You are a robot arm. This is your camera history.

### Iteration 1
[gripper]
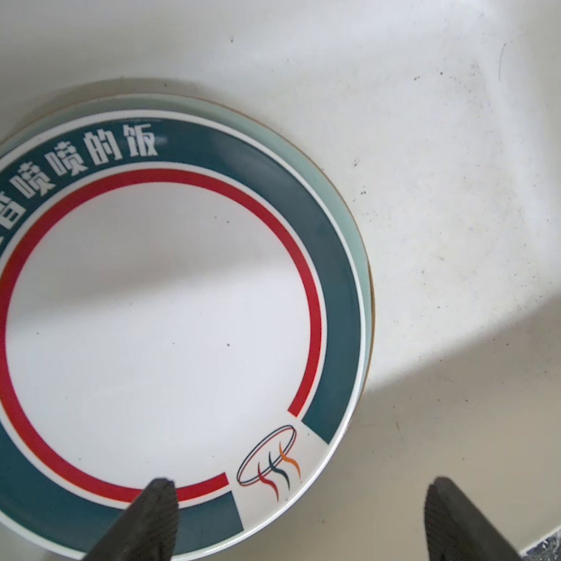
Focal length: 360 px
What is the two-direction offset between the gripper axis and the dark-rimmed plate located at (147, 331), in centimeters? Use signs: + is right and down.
[-6.8, -0.1]

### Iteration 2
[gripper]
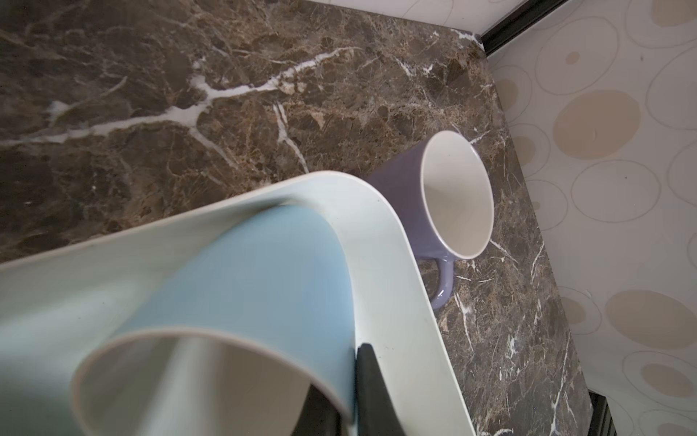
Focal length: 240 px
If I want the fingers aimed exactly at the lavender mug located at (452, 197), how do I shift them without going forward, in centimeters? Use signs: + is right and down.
[9.7, -0.7]
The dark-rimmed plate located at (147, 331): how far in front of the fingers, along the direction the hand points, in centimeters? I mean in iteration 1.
7.9
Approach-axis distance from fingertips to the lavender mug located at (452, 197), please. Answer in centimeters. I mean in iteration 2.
13.7
